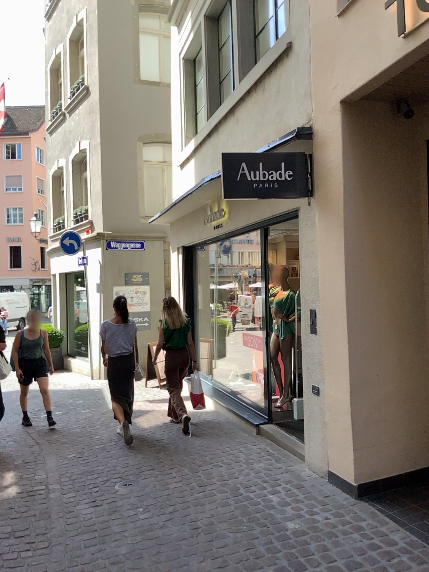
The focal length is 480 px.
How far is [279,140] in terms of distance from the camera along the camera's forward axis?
3898mm

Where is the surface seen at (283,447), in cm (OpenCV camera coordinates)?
(66, 157, 459)

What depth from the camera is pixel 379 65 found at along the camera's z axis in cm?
293

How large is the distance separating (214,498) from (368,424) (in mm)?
1273

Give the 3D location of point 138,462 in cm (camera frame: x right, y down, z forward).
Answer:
(-73, 169, 450)

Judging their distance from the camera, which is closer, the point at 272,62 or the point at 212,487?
the point at 212,487

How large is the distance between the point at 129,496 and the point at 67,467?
1.03 metres

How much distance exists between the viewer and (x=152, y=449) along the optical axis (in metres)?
4.89

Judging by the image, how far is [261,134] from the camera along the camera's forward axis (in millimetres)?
4336

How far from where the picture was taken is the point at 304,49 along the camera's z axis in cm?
401

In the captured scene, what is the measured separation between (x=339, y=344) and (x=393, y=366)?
424 mm

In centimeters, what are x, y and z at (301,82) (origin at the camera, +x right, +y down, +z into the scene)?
(73, -171, 402)

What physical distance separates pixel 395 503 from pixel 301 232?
2100mm

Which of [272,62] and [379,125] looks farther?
[272,62]

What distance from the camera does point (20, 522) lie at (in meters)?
3.34

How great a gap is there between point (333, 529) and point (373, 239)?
6.56ft

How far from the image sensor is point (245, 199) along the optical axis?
3.91 metres

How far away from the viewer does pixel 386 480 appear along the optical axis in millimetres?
3555

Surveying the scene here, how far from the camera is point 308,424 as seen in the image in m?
4.05

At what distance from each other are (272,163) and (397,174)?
96 centimetres
